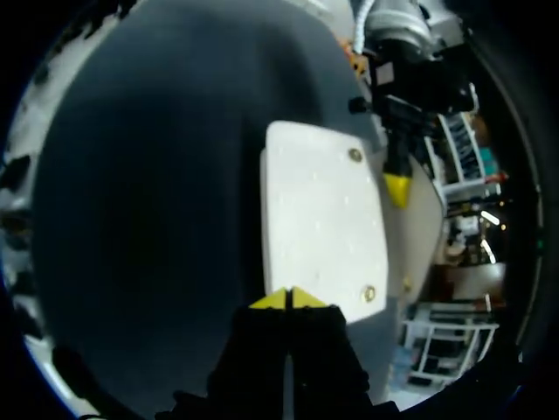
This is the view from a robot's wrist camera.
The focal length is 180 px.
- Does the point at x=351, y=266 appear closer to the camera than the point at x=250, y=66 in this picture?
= Yes.
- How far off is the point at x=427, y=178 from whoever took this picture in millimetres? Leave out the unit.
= 149
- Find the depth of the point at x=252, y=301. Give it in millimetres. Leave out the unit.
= 183
